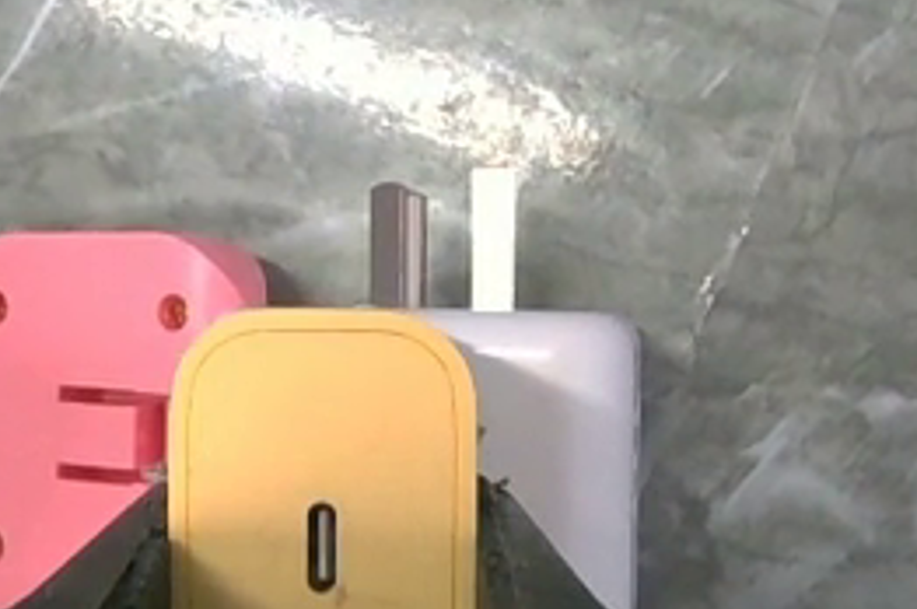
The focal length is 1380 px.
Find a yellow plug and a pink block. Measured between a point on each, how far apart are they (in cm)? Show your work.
Yellow plug: pixel (323, 425), depth ≈ 12.4 cm
Pink block: pixel (75, 330), depth ≈ 21.8 cm
Difference in the image plane ≈ 4.4 cm
Depth difference = 21.8 − 12.4 = 9.4 cm
Straight-line distance = √(difference in the image plane² + depth difference²) = √(4.4² + 9.4²) = 10.4 cm
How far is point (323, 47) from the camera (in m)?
0.236
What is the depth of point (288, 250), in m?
0.238
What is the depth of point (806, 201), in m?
0.220
